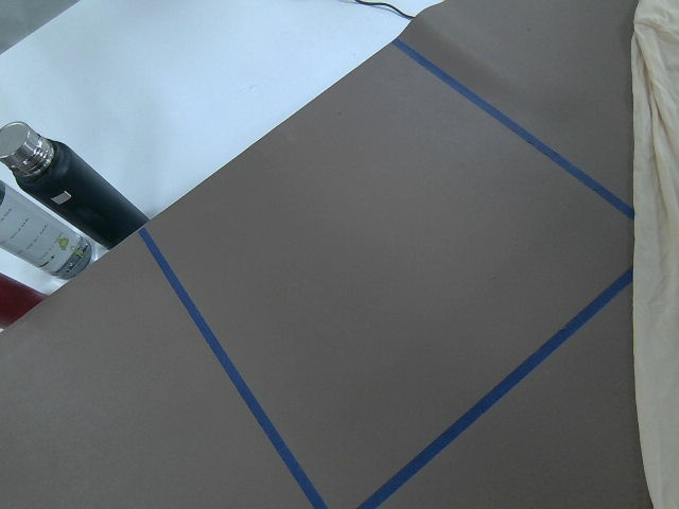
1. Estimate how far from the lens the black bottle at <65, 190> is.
556 millimeters
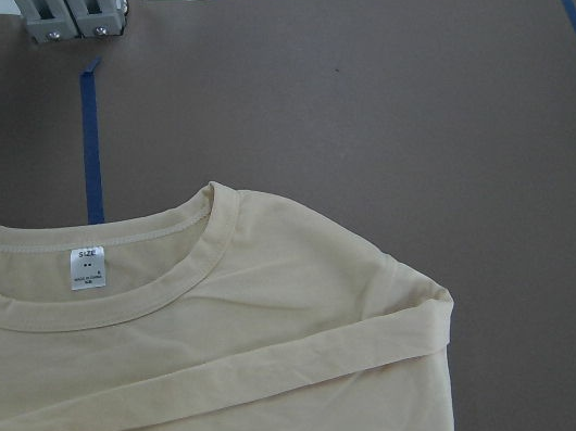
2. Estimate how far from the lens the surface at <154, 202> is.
340 millimeters
